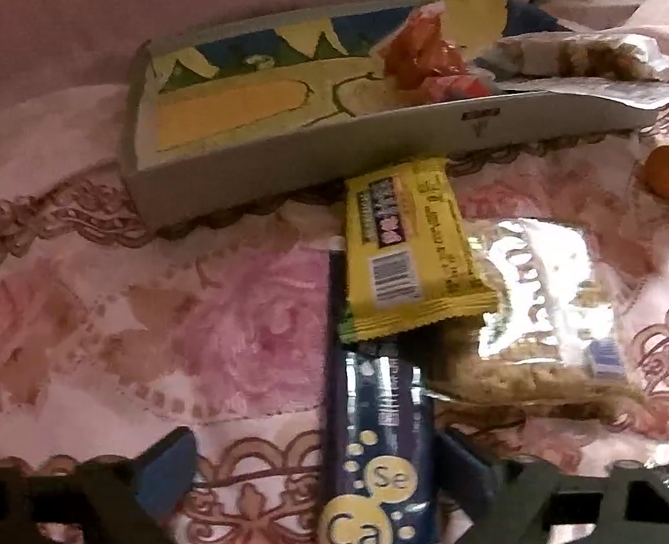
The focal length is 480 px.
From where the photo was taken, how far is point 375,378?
6.57 inches

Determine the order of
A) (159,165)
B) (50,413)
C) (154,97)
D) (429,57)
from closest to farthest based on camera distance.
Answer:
1. (50,413)
2. (159,165)
3. (429,57)
4. (154,97)

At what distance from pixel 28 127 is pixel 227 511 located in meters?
0.351

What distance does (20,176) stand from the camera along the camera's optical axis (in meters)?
0.258

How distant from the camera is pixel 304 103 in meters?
0.324

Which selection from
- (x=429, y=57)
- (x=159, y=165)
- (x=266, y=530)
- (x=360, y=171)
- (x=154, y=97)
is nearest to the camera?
(x=266, y=530)

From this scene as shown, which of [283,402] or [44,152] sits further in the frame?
[44,152]

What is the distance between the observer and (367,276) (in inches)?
7.44

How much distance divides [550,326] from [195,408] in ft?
0.452

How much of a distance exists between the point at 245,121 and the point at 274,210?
98mm

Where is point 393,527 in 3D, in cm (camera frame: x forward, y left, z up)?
(12.7, -1.8, -7.5)

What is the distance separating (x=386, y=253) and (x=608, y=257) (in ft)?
0.389

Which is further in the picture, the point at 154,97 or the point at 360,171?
the point at 154,97

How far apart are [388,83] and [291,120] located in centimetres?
8.5

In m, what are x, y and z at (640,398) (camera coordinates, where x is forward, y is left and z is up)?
(0.148, -0.115, -0.044)

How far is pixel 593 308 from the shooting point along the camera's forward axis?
0.171 m

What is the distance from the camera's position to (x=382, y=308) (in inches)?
6.98

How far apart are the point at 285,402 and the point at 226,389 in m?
0.024

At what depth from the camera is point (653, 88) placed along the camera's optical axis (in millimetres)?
225

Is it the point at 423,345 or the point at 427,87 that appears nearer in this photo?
the point at 423,345

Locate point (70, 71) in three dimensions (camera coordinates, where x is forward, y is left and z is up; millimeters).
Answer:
(439, 286, 229)

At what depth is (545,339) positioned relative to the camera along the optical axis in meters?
0.162

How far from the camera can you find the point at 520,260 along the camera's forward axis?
194 mm
